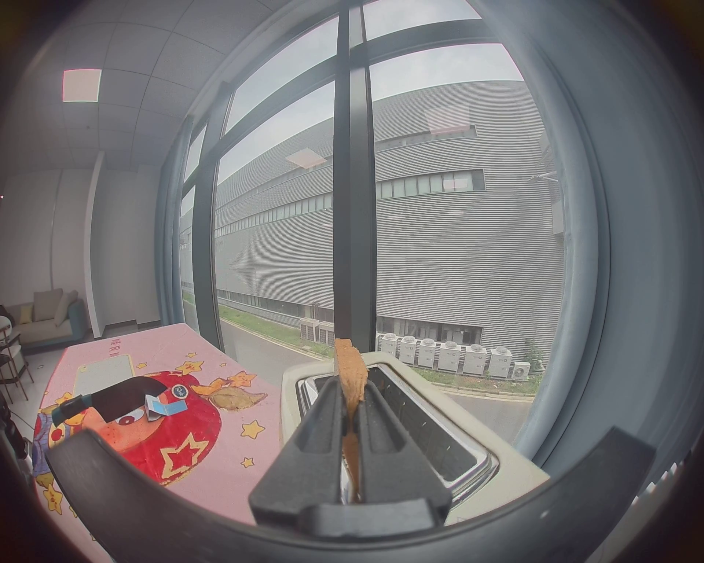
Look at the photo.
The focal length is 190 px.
The distance from the camera to the spot at pixel x=230, y=269 is 1.237 m.
Looking through the camera, the spot at pixel x=278, y=129 is about 0.866 m away.
Seen from the camera, the spot at pixel x=225, y=289 lies at a depth of 1.318 m.
